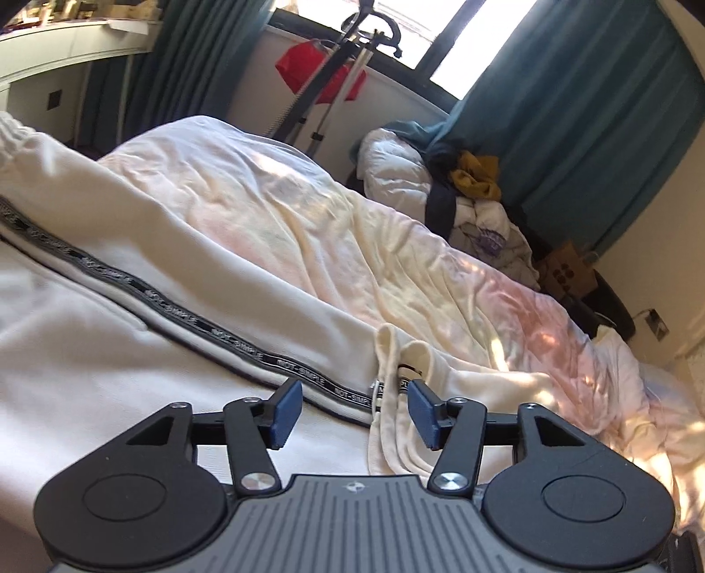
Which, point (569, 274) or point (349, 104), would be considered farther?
point (569, 274)

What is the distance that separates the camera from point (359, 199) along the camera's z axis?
1.735 feet

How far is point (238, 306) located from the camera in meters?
0.235

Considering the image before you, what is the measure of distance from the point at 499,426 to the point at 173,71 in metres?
1.713

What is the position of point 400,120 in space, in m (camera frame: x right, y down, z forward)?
(0.200, -0.796, 1.275)

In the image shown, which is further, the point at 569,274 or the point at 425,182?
the point at 569,274

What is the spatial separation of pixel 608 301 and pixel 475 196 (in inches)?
44.24

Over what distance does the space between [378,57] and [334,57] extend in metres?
0.875

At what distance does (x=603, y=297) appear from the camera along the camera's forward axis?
150.0 cm

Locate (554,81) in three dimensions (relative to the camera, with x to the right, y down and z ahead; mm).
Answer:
(987, -1099, 1128)

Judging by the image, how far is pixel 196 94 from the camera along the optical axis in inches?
46.09

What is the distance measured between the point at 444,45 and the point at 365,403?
1746 mm

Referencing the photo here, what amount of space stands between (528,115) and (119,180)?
1.715m

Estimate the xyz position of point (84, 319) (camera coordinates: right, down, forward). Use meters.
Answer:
(-0.154, 0.009, 0.141)

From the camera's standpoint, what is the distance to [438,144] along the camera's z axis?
118.3 cm

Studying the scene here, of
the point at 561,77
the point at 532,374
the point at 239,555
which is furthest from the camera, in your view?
the point at 561,77

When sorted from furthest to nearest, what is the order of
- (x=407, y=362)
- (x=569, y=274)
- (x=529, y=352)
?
1. (x=569, y=274)
2. (x=529, y=352)
3. (x=407, y=362)

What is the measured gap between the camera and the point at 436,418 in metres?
0.100

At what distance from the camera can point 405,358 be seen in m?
0.292

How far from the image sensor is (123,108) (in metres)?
1.081

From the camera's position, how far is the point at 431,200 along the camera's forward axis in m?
1.079

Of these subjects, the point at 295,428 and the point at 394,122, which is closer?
the point at 295,428

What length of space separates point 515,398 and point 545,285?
1544 millimetres
